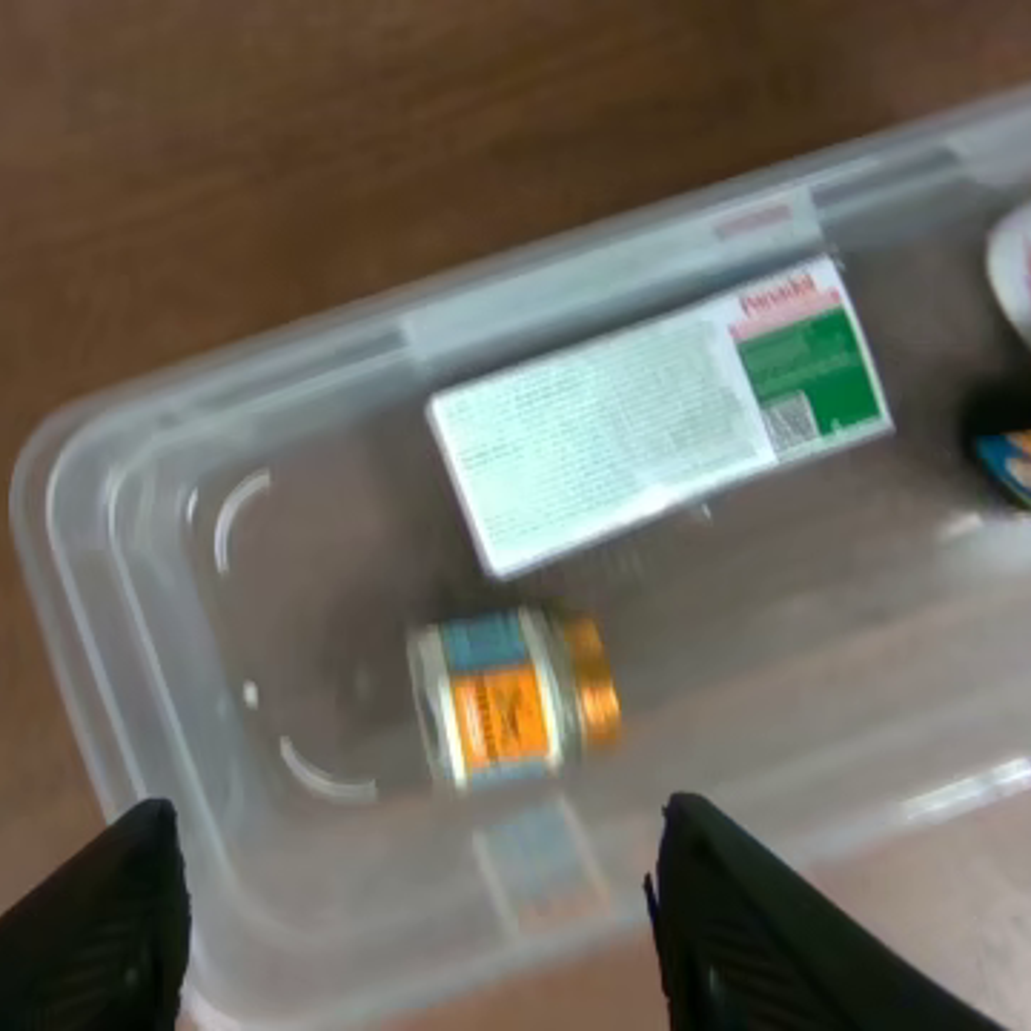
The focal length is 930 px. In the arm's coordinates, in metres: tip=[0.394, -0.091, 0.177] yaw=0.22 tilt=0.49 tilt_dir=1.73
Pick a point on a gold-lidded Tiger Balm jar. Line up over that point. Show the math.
Gold-lidded Tiger Balm jar: pixel (514, 674)
Spot straight below the gripper: (402, 650)
Gap right in the picture ≈ 0.028 m
Gap up in the picture ≈ -0.002 m
Picture right, in the arm's axes = (cos(yaw), sin(yaw)) = (cos(0.22), sin(0.22)) = (0.976, 0.218)
Picture up, in the arm's axes = (-sin(yaw), cos(yaw)) = (-0.218, 0.976)
Move = gap right × picture right + gap up × picture up = 0.028 × (0.976, 0.218) + (-0.002) × (-0.218, 0.976) = (0.028, 0.004) m
New position = tip + move = (0.394, -0.091) + (0.028, 0.004) = (0.422, -0.087) m
Distance to move = √(0.028² + 0.004²) = 0.028 m
Lined up to begin with (within 0.02 m)? 0.028 ≥ 0.02, so no
